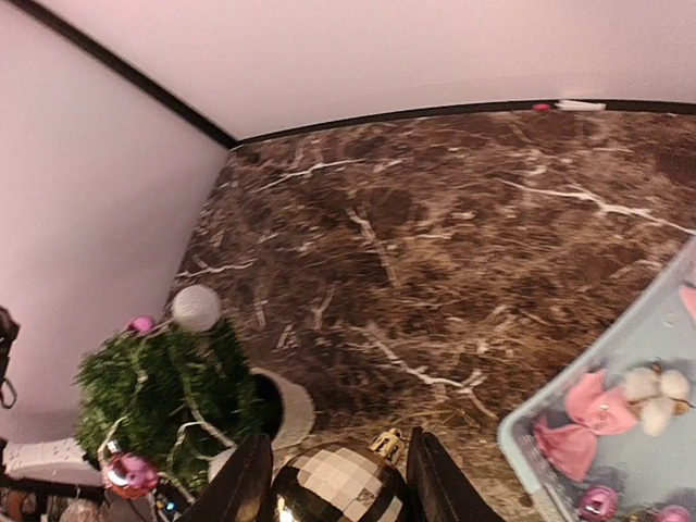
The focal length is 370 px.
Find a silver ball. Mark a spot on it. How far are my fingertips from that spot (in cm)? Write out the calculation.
Where the fingertips would meet: pixel (339, 450), depth ≈ 9.4 cm
Silver ball: pixel (197, 309), depth ≈ 35.7 cm
Ahead = object depth − fingertip depth = 35.7 − 9.4 = 26.3 cm
Right of the fingertips ≈ -14.3 cm
Down from the fingertips ≈ -0.4 cm
Straight-line distance = √(ahead² + right² + down²) = √(26.3² + (-14.3)² + (-0.4)²) = 29.9 cm
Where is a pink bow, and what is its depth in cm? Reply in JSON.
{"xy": [598, 412], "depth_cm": 26.1}
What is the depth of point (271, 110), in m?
0.741
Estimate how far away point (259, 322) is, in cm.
59.1
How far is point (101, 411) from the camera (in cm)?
26.6
